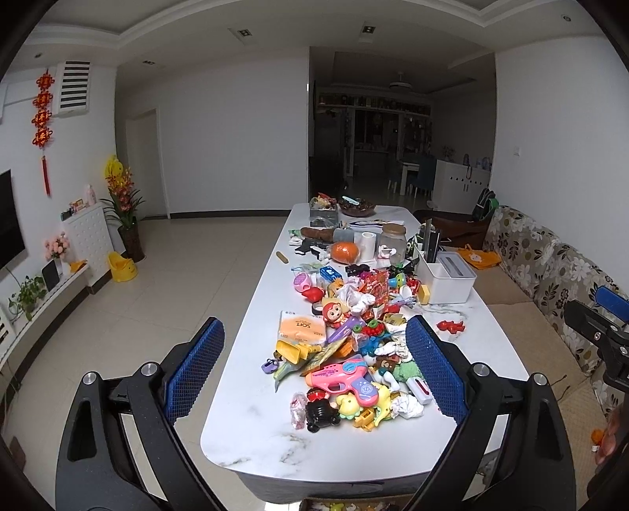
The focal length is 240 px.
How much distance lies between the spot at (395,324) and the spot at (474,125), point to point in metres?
4.878
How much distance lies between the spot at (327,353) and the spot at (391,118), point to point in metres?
7.193
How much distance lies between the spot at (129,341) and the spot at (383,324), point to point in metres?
1.827
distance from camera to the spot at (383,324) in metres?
0.490
